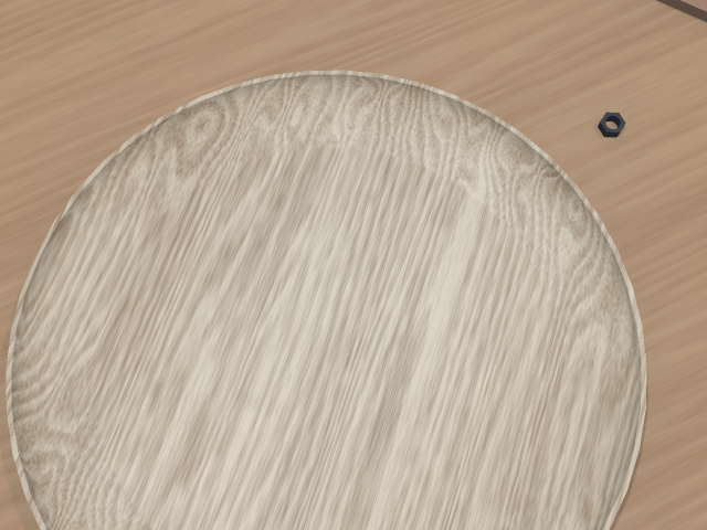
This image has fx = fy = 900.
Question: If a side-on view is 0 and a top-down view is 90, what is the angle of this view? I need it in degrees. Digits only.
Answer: 71

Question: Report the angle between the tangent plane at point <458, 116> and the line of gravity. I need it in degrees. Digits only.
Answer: 53

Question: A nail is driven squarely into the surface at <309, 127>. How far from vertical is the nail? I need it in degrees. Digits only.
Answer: 20

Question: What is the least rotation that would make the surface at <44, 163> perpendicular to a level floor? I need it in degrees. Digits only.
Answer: 90

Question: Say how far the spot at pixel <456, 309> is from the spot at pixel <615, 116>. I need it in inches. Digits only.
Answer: 4.5

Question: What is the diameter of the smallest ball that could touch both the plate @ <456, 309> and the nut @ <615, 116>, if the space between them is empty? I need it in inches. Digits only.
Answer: 1.5

